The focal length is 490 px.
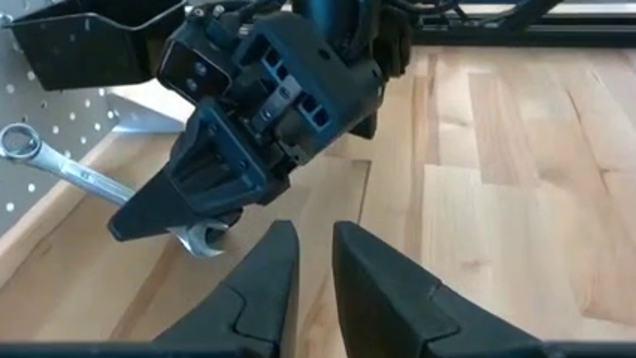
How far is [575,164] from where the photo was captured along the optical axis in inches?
16.05

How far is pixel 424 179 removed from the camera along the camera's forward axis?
39.7cm

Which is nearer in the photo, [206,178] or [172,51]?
[206,178]

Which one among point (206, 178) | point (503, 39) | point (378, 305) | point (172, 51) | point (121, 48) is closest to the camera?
point (378, 305)

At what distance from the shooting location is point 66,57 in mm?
325

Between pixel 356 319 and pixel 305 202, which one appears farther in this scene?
pixel 305 202

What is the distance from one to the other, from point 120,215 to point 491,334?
0.656 ft

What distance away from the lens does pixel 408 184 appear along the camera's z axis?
0.39 m

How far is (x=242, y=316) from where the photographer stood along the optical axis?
6.4cm

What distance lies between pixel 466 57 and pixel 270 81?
43.5 cm

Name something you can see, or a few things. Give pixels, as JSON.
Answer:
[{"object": "slim silver wrench", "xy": [44, 160]}]

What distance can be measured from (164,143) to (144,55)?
0.479ft

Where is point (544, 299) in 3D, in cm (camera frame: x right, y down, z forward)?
(13.0, 6.9, 29.7)

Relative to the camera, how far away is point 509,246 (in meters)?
0.33

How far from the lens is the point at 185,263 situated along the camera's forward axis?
32.7cm

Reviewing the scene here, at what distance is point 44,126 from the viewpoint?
37.8 cm

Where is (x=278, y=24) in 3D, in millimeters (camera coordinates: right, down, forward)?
(-17, -67, 205)

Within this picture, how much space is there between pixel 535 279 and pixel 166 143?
0.33 metres
